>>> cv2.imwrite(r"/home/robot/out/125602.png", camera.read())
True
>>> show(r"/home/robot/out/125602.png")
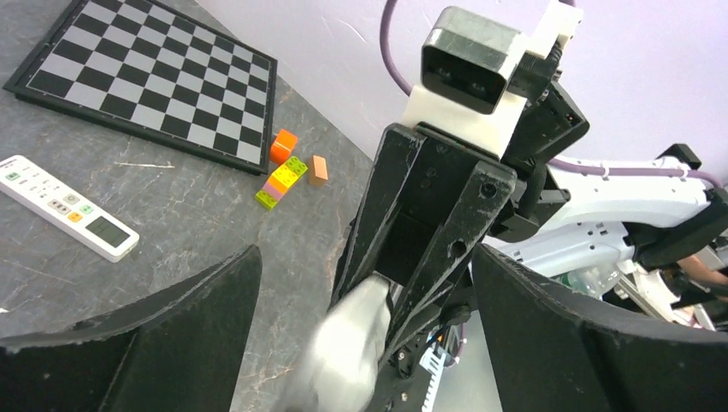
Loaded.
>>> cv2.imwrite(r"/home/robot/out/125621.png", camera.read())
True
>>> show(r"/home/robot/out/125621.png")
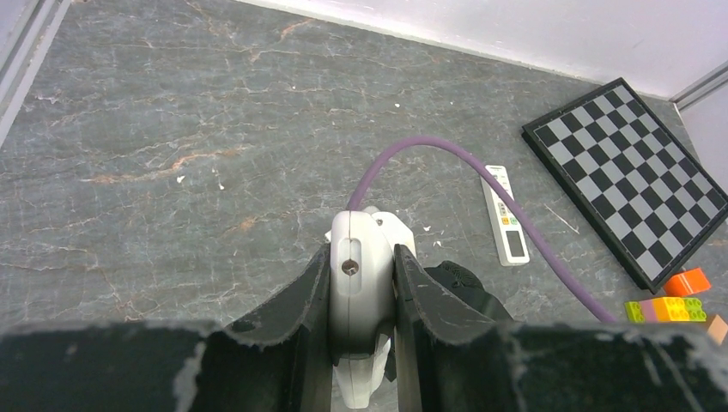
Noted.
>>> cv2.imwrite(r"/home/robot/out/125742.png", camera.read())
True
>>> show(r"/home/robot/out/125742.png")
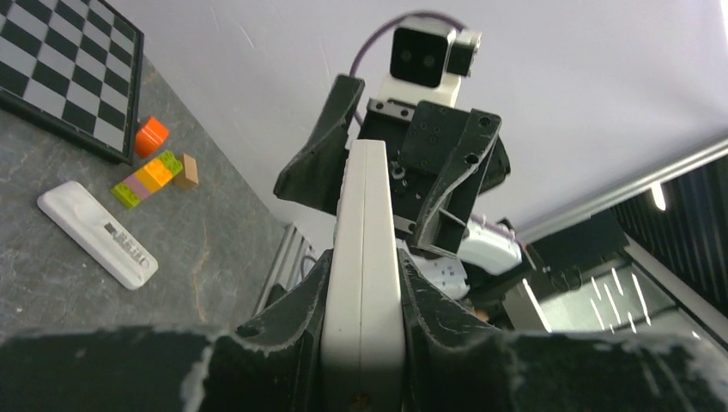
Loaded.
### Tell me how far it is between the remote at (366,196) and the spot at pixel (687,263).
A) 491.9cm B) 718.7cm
A

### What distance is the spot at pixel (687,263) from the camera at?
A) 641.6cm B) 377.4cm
B

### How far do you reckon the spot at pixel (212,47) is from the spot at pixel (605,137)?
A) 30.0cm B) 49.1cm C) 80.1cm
C

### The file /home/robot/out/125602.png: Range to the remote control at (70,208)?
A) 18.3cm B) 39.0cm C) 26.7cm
B

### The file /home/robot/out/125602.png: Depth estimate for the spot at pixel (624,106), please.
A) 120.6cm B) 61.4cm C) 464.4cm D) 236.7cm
B

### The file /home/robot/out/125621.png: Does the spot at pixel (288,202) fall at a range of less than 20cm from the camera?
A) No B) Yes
A

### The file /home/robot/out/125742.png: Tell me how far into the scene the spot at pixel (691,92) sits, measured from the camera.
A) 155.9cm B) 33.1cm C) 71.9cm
C

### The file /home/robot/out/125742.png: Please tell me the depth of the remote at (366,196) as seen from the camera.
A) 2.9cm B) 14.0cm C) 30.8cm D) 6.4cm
B

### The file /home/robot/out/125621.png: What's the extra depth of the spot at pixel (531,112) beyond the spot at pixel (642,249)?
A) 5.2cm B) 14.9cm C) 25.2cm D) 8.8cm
D

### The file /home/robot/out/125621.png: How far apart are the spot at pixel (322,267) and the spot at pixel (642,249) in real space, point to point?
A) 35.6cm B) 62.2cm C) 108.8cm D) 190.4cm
B

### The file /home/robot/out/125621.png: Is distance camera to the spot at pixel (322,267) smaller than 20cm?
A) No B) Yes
B

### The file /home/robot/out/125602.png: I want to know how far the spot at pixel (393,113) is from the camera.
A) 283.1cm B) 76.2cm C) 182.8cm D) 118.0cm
B

